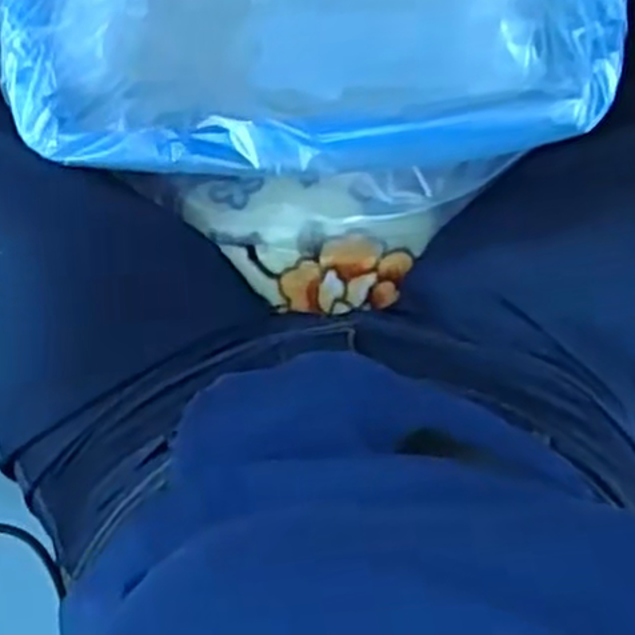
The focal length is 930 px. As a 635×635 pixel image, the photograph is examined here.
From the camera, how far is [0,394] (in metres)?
0.57

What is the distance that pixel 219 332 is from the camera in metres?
0.58

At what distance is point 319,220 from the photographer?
0.63 m

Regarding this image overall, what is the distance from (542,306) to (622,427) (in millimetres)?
82

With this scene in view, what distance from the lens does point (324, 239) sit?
0.63m

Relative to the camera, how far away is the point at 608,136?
0.59 meters

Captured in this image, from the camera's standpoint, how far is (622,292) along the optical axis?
58.1 centimetres

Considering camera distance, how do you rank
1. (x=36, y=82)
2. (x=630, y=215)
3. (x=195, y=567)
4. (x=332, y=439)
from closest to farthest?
(x=195, y=567), (x=332, y=439), (x=36, y=82), (x=630, y=215)

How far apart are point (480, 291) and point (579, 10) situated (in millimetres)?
176

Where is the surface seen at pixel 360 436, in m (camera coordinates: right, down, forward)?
(0.018, 0.054, 0.440)

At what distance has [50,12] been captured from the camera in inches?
20.57

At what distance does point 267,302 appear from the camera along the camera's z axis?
25.38 inches

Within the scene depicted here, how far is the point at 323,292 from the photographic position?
64.4cm

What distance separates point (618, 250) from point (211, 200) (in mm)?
264

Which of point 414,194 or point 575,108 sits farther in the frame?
point 414,194

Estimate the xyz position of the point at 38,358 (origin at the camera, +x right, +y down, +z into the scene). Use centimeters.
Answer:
(-17.5, 2.5, 56.7)

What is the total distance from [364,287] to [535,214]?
0.12 metres

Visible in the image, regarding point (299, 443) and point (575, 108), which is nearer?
point (299, 443)

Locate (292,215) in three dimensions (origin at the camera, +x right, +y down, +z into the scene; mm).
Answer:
(-18, -70, 633)

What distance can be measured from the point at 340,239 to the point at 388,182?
0.163 ft

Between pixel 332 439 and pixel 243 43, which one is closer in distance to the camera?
pixel 332 439

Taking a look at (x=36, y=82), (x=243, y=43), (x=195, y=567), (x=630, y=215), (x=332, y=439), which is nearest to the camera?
(x=195, y=567)

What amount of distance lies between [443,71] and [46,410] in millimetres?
337
